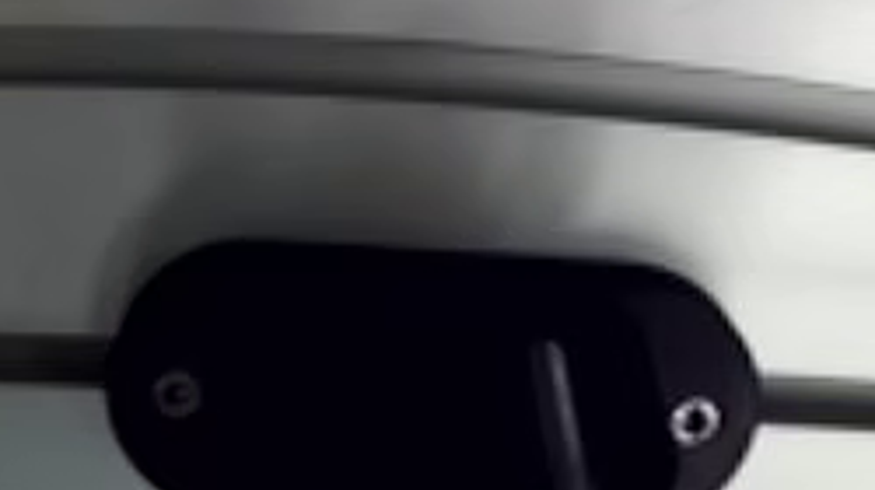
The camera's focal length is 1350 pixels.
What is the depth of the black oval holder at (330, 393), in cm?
21.7
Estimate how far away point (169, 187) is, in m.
0.203
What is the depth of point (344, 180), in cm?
20.3
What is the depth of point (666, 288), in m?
0.207
